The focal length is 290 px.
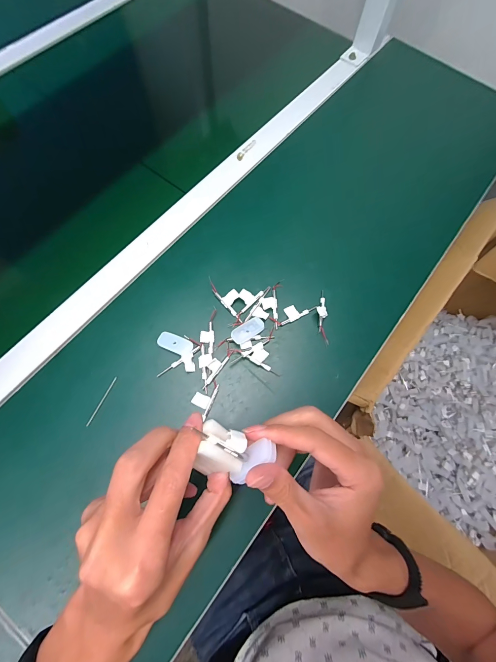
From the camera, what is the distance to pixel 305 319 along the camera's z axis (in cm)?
37.6

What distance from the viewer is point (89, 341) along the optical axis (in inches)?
13.83

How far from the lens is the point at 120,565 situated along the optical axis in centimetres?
15.0

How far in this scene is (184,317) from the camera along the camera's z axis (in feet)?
1.20

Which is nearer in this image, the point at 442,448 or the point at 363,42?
the point at 363,42

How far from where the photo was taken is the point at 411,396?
0.74 m

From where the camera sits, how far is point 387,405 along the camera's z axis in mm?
752

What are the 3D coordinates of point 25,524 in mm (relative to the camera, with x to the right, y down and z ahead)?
(-229, 199, 303)

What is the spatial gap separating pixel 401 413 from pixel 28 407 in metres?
0.75

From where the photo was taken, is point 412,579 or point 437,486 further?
point 437,486

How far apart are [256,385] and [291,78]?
835 mm

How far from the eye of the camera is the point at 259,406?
344 mm

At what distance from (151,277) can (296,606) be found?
0.48 metres

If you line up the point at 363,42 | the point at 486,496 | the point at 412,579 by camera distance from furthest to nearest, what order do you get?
the point at 486,496 > the point at 363,42 > the point at 412,579

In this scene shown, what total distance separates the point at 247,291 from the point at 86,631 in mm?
323

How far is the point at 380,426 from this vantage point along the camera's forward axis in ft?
2.37

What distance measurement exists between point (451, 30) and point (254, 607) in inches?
60.47

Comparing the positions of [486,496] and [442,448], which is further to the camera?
[442,448]

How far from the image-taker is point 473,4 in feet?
2.73

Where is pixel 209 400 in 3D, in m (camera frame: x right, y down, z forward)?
(-0.044, 0.079, 0.334)

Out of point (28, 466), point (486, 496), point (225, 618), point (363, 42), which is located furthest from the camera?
point (486, 496)

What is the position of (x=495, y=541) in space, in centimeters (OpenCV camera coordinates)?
(46.1, 39.1, 54.7)

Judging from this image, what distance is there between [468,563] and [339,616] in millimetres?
180
